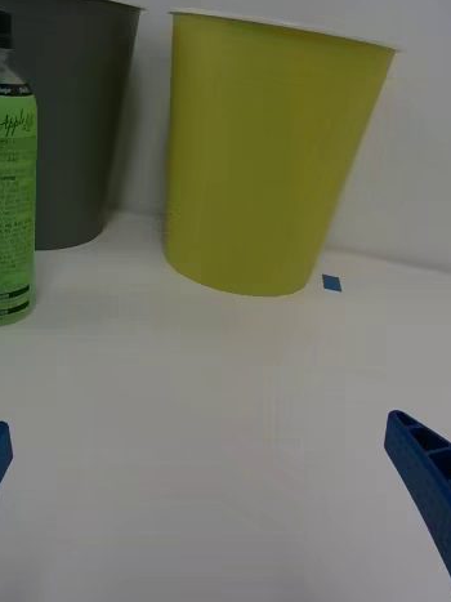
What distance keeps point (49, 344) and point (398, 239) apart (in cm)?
45.5

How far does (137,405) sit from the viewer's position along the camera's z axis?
12.40 inches

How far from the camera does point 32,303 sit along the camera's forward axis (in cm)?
38.5

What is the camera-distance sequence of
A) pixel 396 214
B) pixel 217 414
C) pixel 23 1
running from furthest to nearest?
1. pixel 396 214
2. pixel 23 1
3. pixel 217 414

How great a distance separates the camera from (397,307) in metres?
0.522

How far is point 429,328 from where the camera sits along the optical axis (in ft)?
1.616

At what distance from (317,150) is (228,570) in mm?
318

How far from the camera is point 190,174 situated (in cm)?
44.6

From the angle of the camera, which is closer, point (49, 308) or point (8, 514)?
point (8, 514)

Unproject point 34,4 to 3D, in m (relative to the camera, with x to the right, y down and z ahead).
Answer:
(-0.143, -0.222, 0.361)

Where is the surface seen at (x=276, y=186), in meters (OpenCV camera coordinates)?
(0.043, -0.097, 0.428)

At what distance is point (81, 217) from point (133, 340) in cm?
18.1

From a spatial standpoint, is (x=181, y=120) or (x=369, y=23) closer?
(x=181, y=120)

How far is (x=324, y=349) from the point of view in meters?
0.419

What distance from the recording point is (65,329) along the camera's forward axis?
1.224 feet

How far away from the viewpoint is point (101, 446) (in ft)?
0.915

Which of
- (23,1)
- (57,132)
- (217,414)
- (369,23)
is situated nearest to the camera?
(217,414)

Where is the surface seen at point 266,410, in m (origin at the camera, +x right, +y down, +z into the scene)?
(0.026, 0.071, 0.335)

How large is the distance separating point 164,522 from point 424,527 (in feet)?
0.452

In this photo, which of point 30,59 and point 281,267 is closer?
point 30,59

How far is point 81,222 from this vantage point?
0.500 meters

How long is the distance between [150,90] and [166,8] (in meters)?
0.085

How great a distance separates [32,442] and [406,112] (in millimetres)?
510
